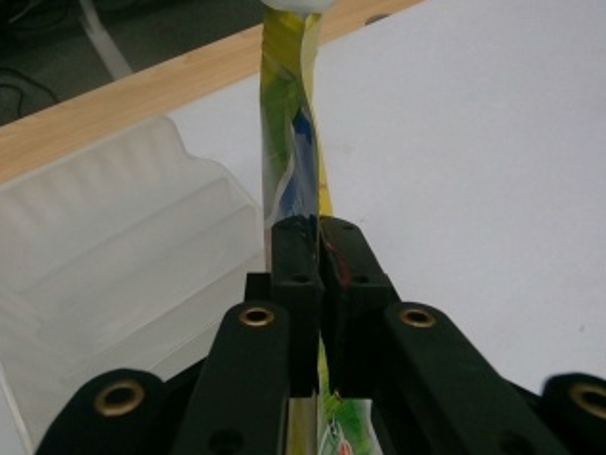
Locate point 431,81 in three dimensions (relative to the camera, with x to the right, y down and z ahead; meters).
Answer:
(0.119, -0.137, 0.397)

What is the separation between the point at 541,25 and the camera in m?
0.455

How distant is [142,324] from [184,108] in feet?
0.665

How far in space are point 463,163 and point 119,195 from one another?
0.859 ft

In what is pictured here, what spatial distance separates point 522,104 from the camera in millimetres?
386

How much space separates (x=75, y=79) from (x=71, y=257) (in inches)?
53.08

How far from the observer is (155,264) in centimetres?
25.2

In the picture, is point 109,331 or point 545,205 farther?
point 545,205

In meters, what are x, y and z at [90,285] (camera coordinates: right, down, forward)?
(-0.125, 0.034, 0.234)

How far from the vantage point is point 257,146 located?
340 millimetres

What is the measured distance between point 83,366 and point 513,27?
1.642 ft

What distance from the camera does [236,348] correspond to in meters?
0.063

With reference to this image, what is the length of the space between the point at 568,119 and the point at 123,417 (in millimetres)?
431

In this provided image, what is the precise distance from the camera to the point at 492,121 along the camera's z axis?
0.372 m

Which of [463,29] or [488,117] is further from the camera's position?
[463,29]

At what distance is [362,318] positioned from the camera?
8.2 cm

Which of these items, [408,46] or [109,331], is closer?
[109,331]

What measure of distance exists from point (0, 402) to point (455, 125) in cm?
38.6

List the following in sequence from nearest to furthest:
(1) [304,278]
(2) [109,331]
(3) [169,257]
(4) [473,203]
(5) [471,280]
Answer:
(1) [304,278]
(2) [109,331]
(3) [169,257]
(5) [471,280]
(4) [473,203]

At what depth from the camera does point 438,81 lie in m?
0.398

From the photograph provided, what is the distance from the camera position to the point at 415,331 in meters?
0.070

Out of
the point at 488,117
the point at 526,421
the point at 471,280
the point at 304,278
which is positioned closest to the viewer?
the point at 526,421

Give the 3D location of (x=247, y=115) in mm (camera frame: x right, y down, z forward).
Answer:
(-49, -97, 358)
